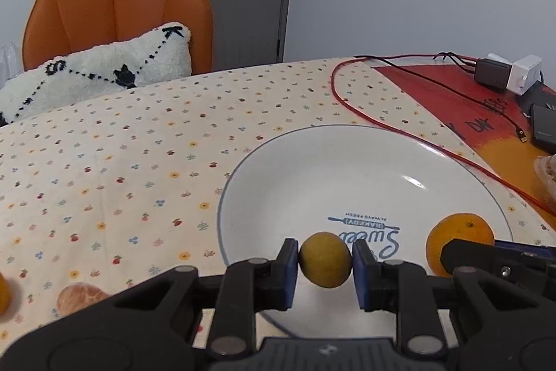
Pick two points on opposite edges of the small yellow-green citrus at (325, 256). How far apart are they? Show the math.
Physical size ~ 2.5 cm
Endpoints: (325, 231), (325, 288)
Size in pixels = 288 - 231 = 57 px
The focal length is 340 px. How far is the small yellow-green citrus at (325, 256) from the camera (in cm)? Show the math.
Distance from the camera = focal length * physical size / size in pixels = 340 * 2.5 / 57 = 14.9 cm
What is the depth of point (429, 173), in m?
0.282
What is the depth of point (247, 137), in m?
0.329
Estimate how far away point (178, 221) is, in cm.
23.6
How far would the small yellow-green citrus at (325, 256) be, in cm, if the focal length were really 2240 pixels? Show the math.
Distance from the camera = focal length * physical size / size in pixels = 2240 * 2.5 / 57 = 98.2 cm
